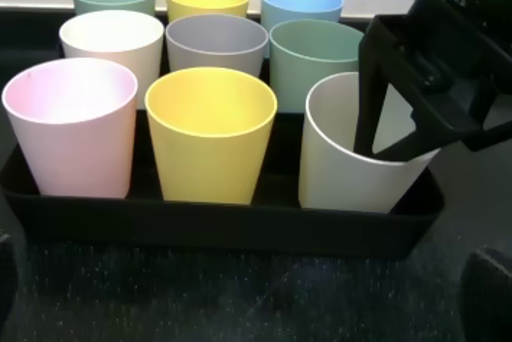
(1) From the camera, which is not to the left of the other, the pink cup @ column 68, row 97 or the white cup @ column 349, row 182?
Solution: The white cup
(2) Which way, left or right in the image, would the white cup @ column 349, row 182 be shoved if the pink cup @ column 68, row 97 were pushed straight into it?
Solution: Right
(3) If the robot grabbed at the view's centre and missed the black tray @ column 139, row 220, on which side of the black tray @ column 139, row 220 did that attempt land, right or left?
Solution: Right
